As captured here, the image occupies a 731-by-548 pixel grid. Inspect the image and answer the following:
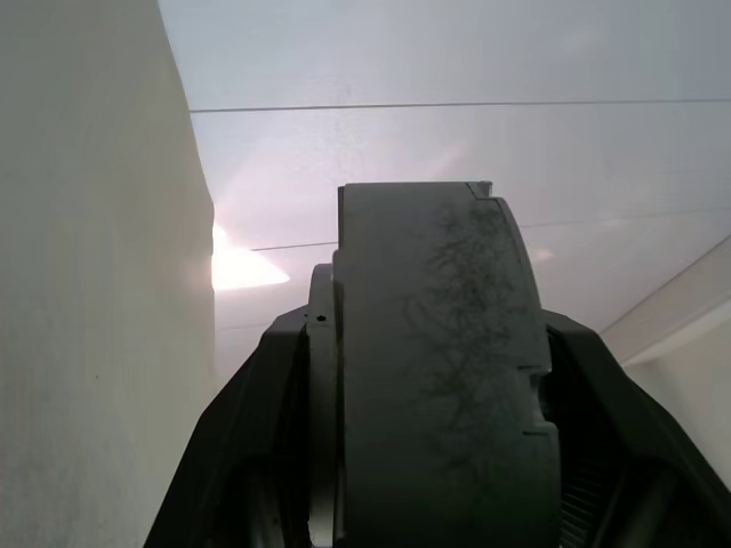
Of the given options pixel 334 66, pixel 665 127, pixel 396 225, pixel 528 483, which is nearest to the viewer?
pixel 528 483

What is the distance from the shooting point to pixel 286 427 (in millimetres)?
68

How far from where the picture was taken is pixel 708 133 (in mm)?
924

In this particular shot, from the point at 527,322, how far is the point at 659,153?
1086mm

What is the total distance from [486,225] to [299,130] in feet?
2.325

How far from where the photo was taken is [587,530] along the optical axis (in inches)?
2.66

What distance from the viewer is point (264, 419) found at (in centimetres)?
6.5

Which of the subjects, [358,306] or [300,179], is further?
[300,179]

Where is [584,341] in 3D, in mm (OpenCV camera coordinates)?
(39, 12, 80)

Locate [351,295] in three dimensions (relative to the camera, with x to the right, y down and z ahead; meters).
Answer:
(-0.002, 0.003, 0.075)

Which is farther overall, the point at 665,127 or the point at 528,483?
the point at 665,127

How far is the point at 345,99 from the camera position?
2.353 ft

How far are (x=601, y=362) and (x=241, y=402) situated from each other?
0.059m

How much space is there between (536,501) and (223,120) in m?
0.739

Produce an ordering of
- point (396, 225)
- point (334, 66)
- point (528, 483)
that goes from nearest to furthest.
point (528, 483) < point (396, 225) < point (334, 66)

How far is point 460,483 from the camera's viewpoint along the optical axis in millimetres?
60

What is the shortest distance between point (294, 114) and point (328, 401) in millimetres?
710

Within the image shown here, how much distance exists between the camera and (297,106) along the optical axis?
2.327ft

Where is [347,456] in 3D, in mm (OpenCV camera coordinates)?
(-3, 26, 64)

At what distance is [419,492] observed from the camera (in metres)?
0.060

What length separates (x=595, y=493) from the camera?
0.066 meters

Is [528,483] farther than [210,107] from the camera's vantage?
No

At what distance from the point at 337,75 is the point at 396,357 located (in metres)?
0.698
